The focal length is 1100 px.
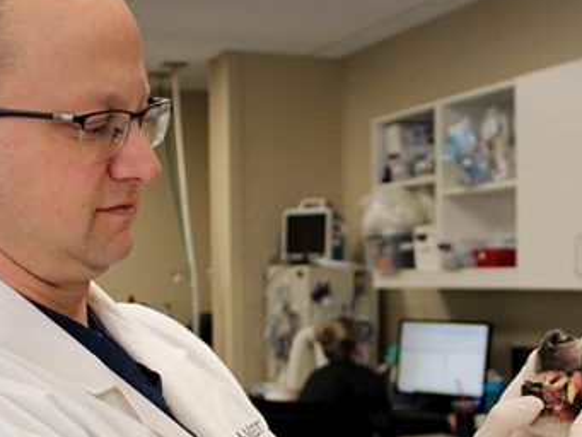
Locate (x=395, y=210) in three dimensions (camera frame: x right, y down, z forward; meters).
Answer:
(0.42, -0.03, 4.41)

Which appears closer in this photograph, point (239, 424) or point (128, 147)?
point (128, 147)

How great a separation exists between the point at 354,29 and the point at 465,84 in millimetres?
659

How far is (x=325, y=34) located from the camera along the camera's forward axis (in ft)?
16.7

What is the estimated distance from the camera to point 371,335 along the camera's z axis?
4.96m

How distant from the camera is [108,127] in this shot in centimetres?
116

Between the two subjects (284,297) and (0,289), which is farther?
(284,297)

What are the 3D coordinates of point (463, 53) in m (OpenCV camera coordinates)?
(0.72, -0.69, 4.57)

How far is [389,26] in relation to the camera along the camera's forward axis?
4917 millimetres

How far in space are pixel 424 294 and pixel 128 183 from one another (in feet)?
12.6

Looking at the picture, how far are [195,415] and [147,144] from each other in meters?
0.33

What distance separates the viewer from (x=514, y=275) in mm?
3690

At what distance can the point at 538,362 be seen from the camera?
124 cm

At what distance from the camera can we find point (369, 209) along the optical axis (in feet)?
15.0

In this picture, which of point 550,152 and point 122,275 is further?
point 122,275

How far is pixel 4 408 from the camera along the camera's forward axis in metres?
1.03

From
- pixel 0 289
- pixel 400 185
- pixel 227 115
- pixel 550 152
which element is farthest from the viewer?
pixel 227 115

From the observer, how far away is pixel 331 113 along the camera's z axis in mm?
5671

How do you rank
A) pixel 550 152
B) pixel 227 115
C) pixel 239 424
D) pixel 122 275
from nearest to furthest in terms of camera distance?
1. pixel 239 424
2. pixel 550 152
3. pixel 227 115
4. pixel 122 275

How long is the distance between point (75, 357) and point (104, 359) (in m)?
0.12

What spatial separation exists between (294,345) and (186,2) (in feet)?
5.02

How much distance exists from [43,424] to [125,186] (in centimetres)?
27

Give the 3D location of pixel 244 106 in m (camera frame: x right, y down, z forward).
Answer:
(-0.22, -0.55, 5.49)
